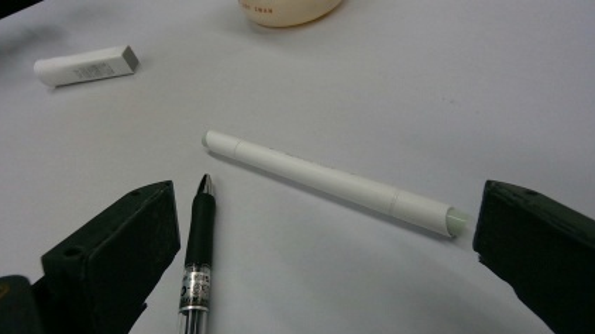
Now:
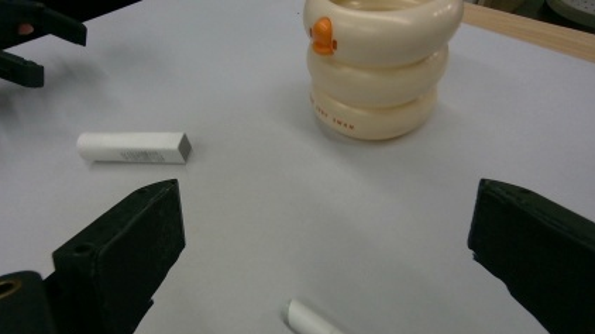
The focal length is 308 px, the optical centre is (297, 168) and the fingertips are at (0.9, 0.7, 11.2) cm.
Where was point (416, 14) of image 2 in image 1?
out of view
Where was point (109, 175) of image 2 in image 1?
[68, 96]
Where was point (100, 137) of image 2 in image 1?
[54, 59]
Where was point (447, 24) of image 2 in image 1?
out of view
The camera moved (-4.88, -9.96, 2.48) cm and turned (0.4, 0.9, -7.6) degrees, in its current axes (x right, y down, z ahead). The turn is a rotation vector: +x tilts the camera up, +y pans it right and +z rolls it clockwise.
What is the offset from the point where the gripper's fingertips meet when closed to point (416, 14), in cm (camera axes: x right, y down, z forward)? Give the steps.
Match in image 1: out of view, so can't triangulate
Estimated depth ≈ 17.4 cm
Right of the camera = (x − centre x) × depth ÷ focal length = (416 − 297) × 17.4 ÷ 308 = 6.7 cm
Down from the camera = (y − centre y) × depth ÷ focal length = (14 − 168) × 17.4 ÷ 308 = -8.7 cm
Offset = (right, down, depth) − fingertips = (6.7, -8.7, 17.4) − (0.9, 0.7, 11.2) = (5.8, -9.4, 6.2) cm
Would the fingertips close on that exact spot? no
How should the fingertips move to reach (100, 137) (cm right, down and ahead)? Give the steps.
Match in image 1: (54, 59)
Lens distortion: small
Without the rotation = (54, 59) rotated by (-0.4, -0.9, 7.6) degrees = (63, 28)
Disparity in y = 28 − 137 = -109 px
Pixels from centre = 28 − 168 = -140 px
Depth = (focal length × move down − pixels from centre × move ahead) ÷ disparity = (308 × (-9.96) − (-140) × 2.48) ÷ (-109) = (-3067.68 − (-347.2)) ÷ (-109) = -2720.48 ÷ (-109) = 25.0 cm
Right of the camera = (x − centre x) × depth ÷ focal length = (100 − 297) × 25.0 ÷ 308 = -16.0 cm
Down from the camera = (y − centre y) × depth ÷ focal length = (137 − 168) × 25.0 ÷ 308 = -2.5 cm
Offset = (right, down, depth) − fingertips = (-16.0, -2.5, 25.0) − (0.9, 0.7, 11.2) = (-16.9, -3.2, 13.8) cm
Would the fingertips close on that exact spot? no
